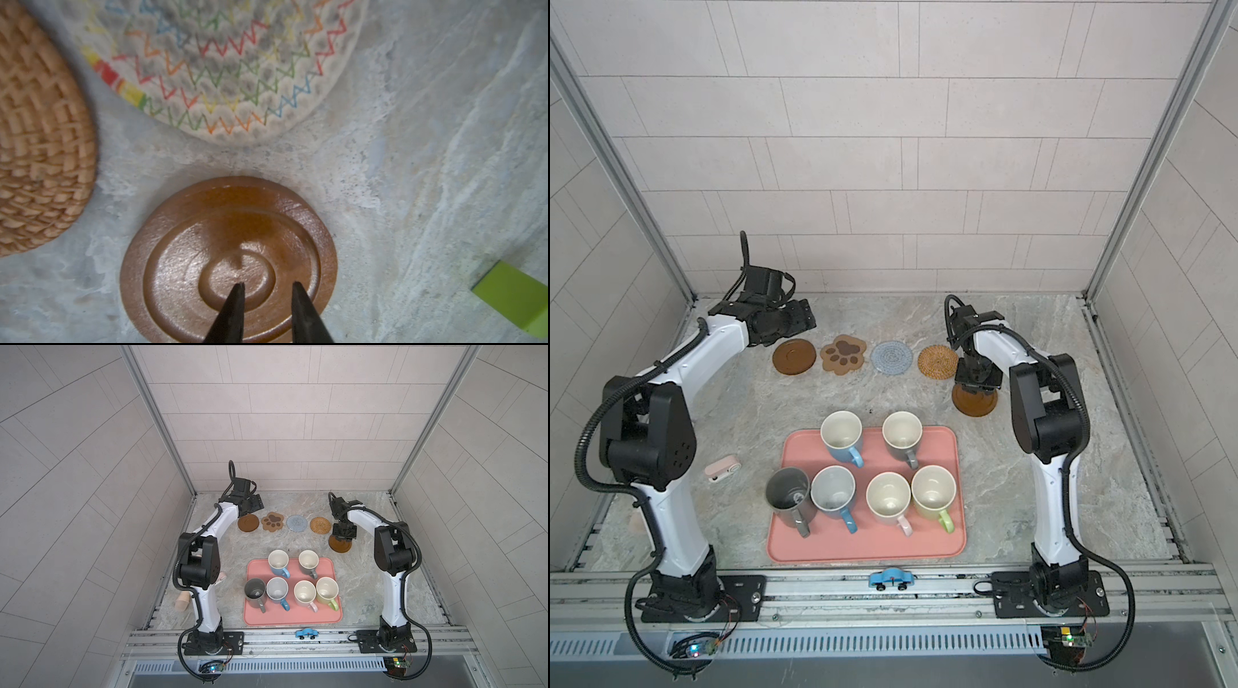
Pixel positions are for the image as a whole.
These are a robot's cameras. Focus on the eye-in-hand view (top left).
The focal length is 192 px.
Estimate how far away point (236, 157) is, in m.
0.09
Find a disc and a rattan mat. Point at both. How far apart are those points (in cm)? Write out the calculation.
Disc: pixel (228, 238), depth: about 9.4 cm
Rattan mat: pixel (39, 148), depth: about 7.1 cm
Difference across the image: about 7.6 cm
Depth difference = 9.4 - 7.1 = 2.3 cm
Straight-line distance = sqrt(difference across the image^2 + depth difference^2) = sqrt(7.6^2 + 2.3^2) = 7.9 cm
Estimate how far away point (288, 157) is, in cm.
9.2
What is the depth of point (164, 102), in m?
0.07
